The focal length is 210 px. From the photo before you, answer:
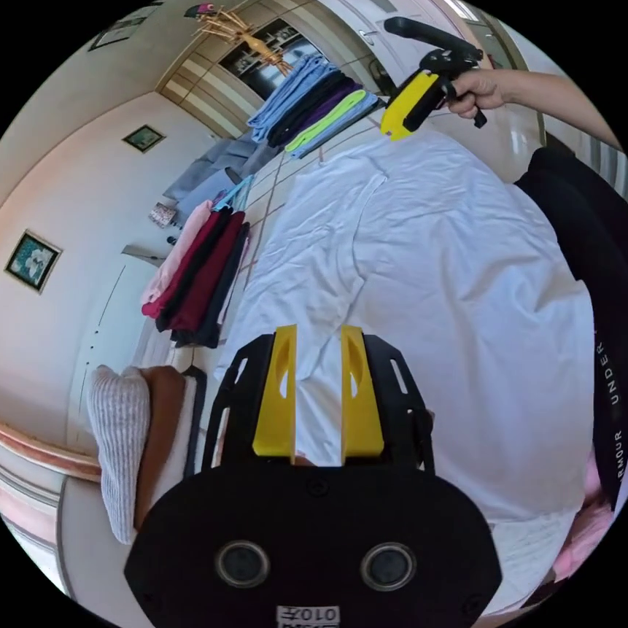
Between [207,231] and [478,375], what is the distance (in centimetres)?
55.0

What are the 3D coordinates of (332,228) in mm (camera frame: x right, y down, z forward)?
(32, -142, 325)

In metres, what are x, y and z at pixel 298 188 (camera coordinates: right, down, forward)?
(-0.039, -0.339, 0.497)

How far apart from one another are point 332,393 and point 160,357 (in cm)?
89.3

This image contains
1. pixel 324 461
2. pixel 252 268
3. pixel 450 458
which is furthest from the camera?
pixel 252 268

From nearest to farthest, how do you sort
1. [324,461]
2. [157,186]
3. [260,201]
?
[324,461], [260,201], [157,186]

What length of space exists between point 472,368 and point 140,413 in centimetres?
47.4

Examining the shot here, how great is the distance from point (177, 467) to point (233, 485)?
1.375 ft

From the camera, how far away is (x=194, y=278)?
1.338 feet

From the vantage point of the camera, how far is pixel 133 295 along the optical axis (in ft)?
5.137

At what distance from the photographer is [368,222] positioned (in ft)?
0.917

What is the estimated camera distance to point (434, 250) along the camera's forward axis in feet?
0.661

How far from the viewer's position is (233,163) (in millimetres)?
2372

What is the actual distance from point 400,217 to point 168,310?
445mm

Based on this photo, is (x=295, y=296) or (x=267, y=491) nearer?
(x=267, y=491)

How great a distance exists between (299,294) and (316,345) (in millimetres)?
96

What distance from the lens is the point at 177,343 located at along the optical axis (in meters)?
0.573

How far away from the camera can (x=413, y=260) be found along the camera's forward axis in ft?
0.698

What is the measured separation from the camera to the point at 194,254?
407 mm

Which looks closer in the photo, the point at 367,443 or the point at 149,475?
the point at 367,443

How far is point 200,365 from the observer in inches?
17.51

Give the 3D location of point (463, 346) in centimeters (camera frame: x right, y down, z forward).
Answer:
(13.0, 2.6, 14.9)

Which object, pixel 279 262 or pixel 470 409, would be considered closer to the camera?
pixel 470 409
